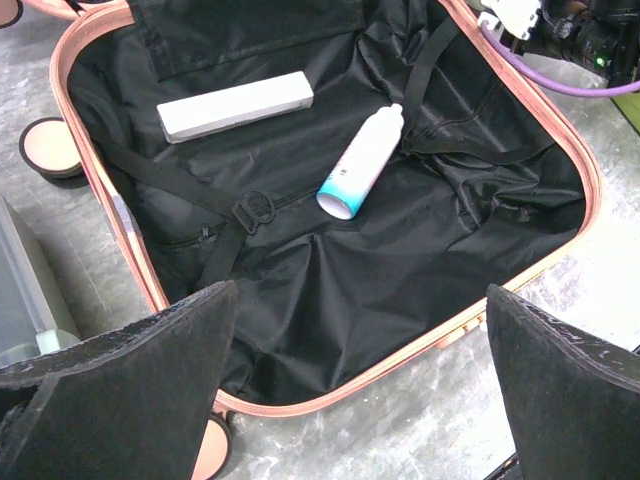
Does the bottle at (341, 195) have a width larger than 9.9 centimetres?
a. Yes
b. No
b
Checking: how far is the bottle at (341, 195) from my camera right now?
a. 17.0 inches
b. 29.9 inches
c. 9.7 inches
a
